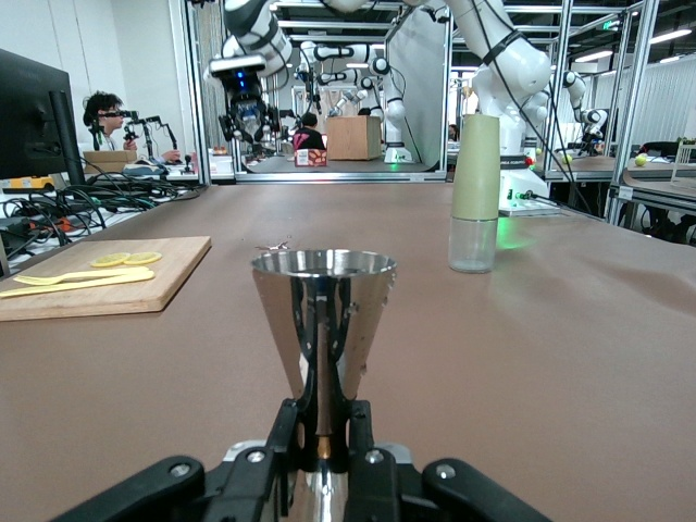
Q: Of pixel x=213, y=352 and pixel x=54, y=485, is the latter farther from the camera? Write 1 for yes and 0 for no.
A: 0
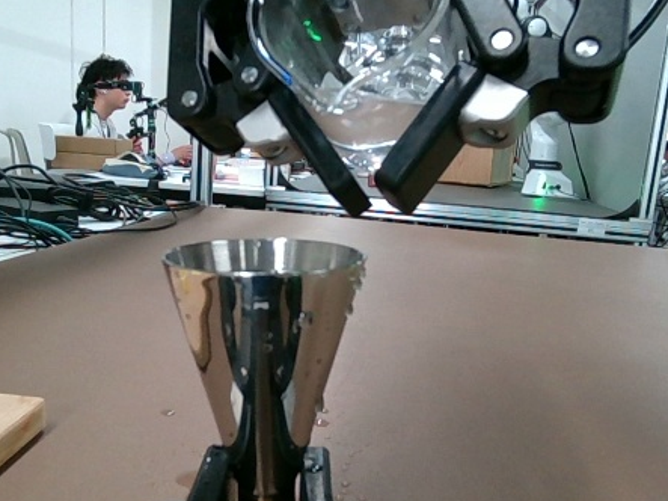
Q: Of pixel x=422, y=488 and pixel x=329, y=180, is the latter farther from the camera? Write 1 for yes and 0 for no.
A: 0
